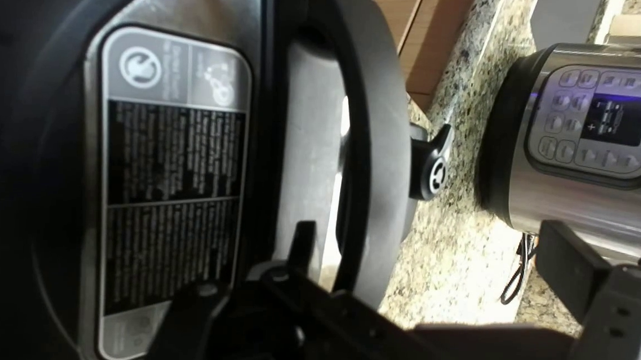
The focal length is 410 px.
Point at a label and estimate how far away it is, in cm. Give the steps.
Position in the image: (177, 80)
Endpoints: (101, 194), (239, 195)
Size in pixels = sqrt((239 - 101)^2 + (195 - 194)^2) = 138 px
Physical size: about 4.4 cm
Distance = focal length * physical size / size in pixels = 410 * 4.4 / 138 = 13.1 cm
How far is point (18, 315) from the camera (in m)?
0.11
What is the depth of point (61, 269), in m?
0.12
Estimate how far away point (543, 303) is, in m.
0.98
